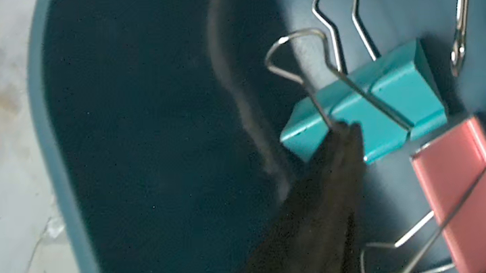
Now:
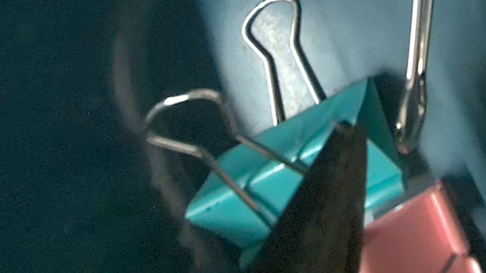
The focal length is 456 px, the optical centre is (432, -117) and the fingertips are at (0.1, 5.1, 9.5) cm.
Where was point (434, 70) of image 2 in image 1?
[470, 27]
